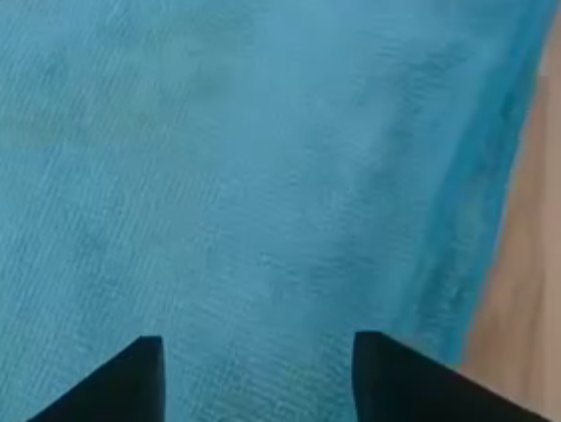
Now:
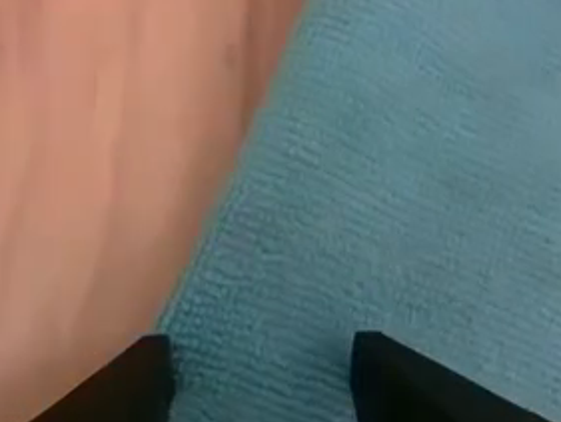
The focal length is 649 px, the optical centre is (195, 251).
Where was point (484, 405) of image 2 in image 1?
on the gripper
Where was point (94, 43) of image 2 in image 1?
out of view
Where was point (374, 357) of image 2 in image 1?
on the gripper
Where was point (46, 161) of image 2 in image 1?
out of view
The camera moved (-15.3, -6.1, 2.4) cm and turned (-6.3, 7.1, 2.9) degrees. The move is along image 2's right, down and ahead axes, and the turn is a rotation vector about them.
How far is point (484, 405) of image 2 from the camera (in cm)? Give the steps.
Match in image 1: it moves with the camera, so can't triangulate
Estimated depth ≈ 7.6 cm
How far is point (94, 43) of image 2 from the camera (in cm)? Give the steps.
Match in image 1: out of view, so can't triangulate
Estimated depth ≈ 11.5 cm
